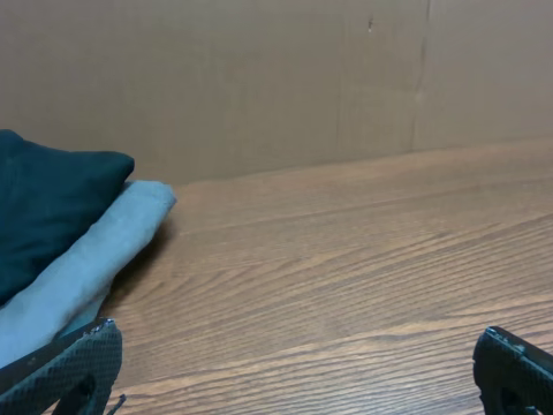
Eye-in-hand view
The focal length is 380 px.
### What's the 3D distance the surface at x=296, y=360 to the surface at x=241, y=390? Use a full sentence.
The straight-line distance between the surface at x=296, y=360 and the surface at x=241, y=390 is 4.8 centimeters.

### Looking at this photo, what's the depth of the surface at x=356, y=72? Use a full sentence.
Looking through the camera, the surface at x=356, y=72 is about 58.1 centimeters away.

### distance from the surface at x=287, y=248 to the surface at x=197, y=82? Use a full sentence.
distance from the surface at x=287, y=248 to the surface at x=197, y=82 is roughly 28.1 centimeters

### The surface at x=222, y=174 is less than 40 centimeters from camera, true?
No.

### What's the camera's distance to the surface at x=287, y=248? Use a full sentence.
From where the picture was taken, the surface at x=287, y=248 is about 43.5 centimeters away.

